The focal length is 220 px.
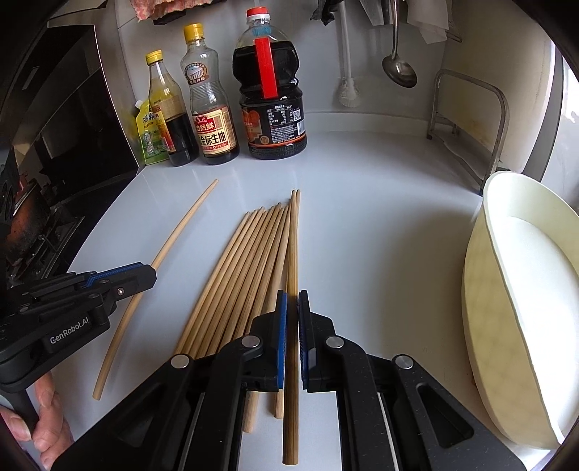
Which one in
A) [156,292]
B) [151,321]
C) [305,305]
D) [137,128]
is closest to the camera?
[305,305]

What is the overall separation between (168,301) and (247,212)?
0.133 metres

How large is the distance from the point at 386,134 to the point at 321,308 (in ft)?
1.277

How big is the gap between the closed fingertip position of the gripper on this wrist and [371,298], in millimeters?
74

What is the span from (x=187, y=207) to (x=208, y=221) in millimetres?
54

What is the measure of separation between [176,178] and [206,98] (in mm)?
152

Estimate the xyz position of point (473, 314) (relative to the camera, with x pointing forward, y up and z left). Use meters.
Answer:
(0.107, -0.045, -0.123)

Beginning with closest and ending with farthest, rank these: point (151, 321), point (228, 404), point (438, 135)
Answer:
point (228, 404), point (151, 321), point (438, 135)

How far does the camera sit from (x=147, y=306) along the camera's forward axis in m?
0.181

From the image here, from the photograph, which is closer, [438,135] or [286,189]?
[286,189]

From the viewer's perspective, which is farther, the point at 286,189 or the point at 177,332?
the point at 286,189

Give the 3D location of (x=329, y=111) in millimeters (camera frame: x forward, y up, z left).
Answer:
(383, 273, -78)

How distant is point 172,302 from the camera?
0.599 feet

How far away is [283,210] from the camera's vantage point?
244 mm

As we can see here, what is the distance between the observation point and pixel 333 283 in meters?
0.180

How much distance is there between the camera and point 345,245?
205 millimetres

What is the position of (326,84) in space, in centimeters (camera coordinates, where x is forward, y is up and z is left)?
(34.2, 31.3, -6.9)

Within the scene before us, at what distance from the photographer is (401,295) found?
164 millimetres

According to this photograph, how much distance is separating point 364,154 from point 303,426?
14.26 inches

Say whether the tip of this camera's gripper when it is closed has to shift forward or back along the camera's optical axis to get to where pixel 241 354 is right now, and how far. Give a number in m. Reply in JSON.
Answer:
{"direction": "back", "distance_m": 0.059}

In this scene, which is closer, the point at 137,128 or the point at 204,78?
the point at 204,78

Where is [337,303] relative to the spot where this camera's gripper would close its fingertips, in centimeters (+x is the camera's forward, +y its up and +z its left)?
(3.8, -0.7, -3.5)

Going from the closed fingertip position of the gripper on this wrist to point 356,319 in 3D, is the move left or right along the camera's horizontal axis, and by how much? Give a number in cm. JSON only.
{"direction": "right", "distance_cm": 4.9}

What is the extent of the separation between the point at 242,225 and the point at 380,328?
0.556ft

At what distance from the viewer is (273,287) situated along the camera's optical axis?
0.178 m

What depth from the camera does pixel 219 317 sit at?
0.164 metres

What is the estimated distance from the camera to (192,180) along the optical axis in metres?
0.329
